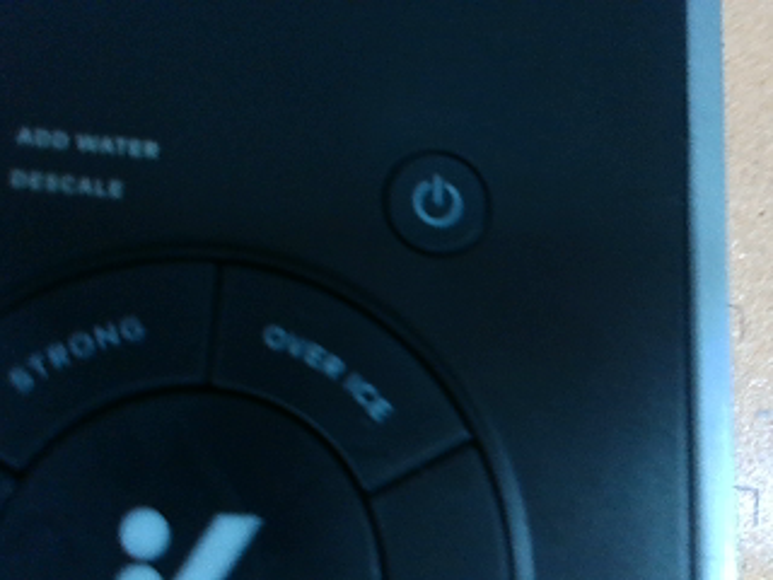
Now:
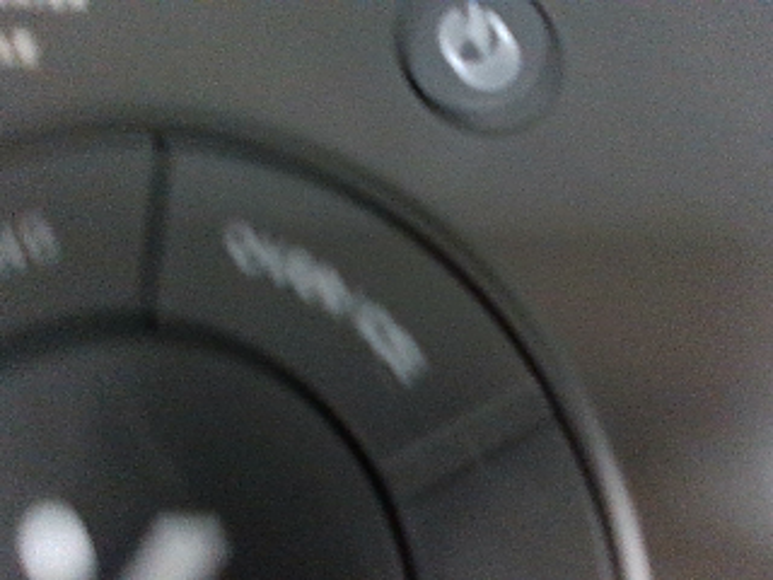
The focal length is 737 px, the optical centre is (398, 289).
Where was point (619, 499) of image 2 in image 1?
[512, 504]
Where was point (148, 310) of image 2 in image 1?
[210, 378]
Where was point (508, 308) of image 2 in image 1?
[447, 379]
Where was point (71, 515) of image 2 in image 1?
[160, 515]
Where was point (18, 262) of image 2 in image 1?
[121, 343]
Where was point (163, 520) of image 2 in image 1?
[220, 520]
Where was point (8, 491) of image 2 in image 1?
[117, 499]
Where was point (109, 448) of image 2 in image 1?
[185, 470]
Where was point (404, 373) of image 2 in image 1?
[379, 422]
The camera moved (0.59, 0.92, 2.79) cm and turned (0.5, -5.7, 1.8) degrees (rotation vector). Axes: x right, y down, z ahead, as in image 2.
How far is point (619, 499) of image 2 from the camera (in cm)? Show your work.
In image 1: (512, 504)
Lens distortion: small
Corrected for the turn = (512, 504) rotated by (-0.5, 5.7, -1.8) degrees = (596, 511)
Parallax in x = 596 − 619 = -23 px
Pixels from centre = 596 − 398 = 198 px
Depth = (focal length × move right − pixels from centre × move ahead) ÷ parallax = (737 × 0.59 − 198 × 2.79) ÷ (-23) = (434.83 − 552.42) ÷ (-23) = -117.59 ÷ (-23) = 5.1 cm
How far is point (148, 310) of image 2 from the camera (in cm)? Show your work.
In image 1: (210, 378)
Lens distortion: small
Corrected for the turn = (210, 378) rotated by (-0.5, 5.7, -1.8) degrees = (289, 387)
Parallax in x = 289 − 148 = 141 px
Pixels from centre = 289 − 398 = -109 px
Depth = (focal length × move right − pixels from centre × move ahead) ÷ parallax = (737 × 0.59 − (-109) × 2.79) ÷ 141 = (434.83 − (-304.11)) ÷ 141 = 738.94 ÷ 141 = 5.2 cm
